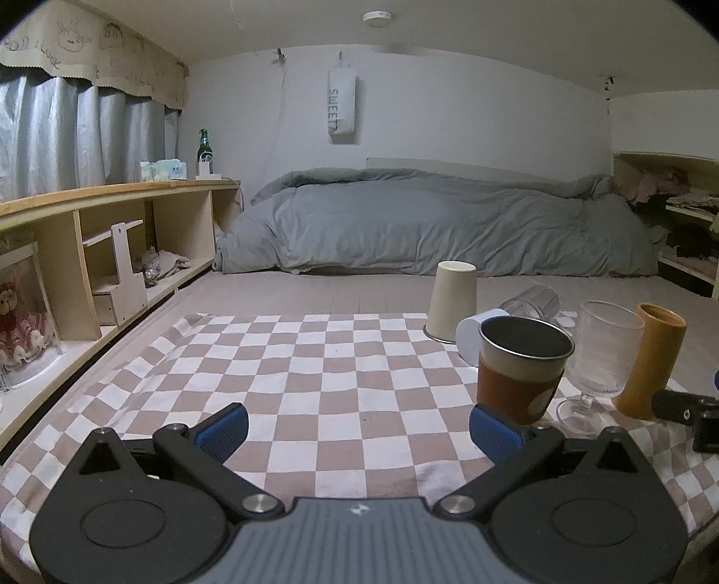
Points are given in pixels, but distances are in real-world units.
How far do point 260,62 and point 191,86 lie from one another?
352 mm

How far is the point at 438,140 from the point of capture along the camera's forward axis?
1284 mm

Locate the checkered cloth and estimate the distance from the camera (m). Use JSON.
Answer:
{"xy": [291, 359], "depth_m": 0.417}

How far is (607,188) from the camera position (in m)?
1.258

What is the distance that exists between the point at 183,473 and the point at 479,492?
72 millimetres

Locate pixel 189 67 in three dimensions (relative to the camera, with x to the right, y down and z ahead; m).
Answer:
(-0.799, -1.220, 1.080)

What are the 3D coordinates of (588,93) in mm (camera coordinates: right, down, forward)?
(1229, -1233, 1133)

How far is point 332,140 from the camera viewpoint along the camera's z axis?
1280 mm

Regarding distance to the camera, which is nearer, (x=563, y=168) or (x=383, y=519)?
(x=383, y=519)

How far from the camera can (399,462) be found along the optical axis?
0.258 m

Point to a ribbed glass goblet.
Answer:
[601,355]

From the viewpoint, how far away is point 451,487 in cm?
23.0

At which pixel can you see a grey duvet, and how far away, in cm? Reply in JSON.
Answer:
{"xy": [449, 224], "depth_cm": 109.7}

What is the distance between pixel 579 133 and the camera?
1.234 m

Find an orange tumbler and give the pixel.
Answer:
(652, 359)

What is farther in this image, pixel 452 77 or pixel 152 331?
pixel 452 77

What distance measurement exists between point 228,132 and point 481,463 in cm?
154.1

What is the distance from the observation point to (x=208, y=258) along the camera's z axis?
1.080 metres

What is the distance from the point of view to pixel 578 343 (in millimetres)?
263

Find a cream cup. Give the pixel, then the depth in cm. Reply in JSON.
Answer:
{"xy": [450, 302], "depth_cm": 45.1}

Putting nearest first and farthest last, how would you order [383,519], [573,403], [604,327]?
[383,519] → [604,327] → [573,403]

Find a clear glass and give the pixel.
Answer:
[535,301]

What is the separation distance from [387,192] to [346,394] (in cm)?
100.3
